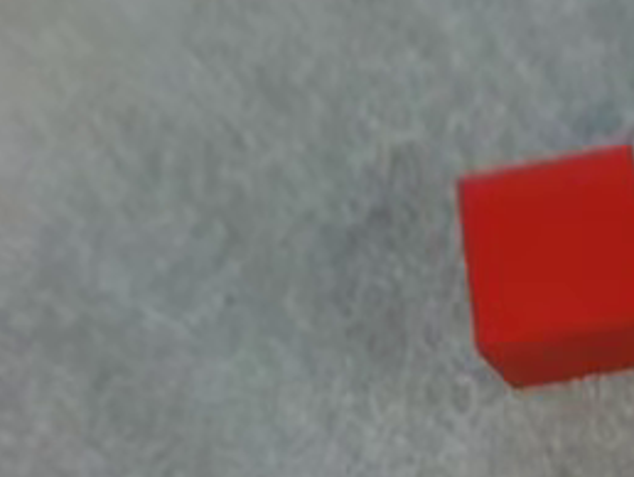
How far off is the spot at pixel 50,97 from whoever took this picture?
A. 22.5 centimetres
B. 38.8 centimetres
B. 38.8 centimetres
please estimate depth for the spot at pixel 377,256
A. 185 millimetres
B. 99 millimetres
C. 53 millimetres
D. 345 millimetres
D. 345 millimetres
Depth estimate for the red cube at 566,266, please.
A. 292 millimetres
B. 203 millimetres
A. 292 millimetres
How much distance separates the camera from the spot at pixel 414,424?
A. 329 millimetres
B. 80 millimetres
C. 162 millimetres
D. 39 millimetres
A. 329 millimetres
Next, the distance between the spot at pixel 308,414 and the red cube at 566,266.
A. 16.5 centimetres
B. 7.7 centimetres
B. 7.7 centimetres
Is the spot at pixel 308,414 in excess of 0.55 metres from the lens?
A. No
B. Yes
A. No
